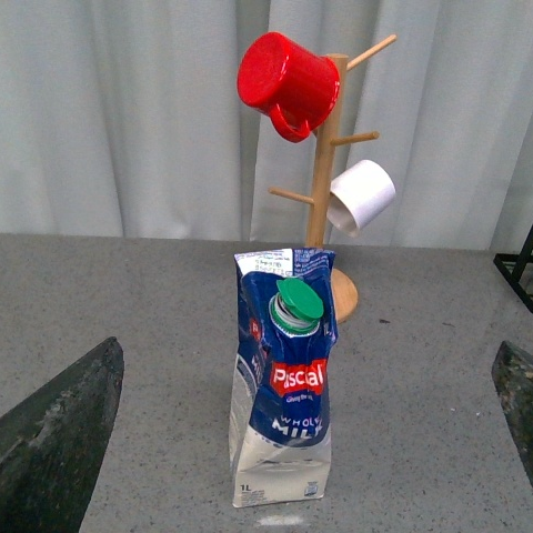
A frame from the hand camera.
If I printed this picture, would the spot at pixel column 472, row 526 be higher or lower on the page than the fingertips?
In the picture, the spot at pixel column 472, row 526 appears lower than the fingertips.

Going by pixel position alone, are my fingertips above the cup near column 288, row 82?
No.

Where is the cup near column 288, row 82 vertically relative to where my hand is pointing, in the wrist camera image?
On the wrist cam picture, the cup near column 288, row 82 is away from where the fingers aim, vertically, by 2 centimeters up.

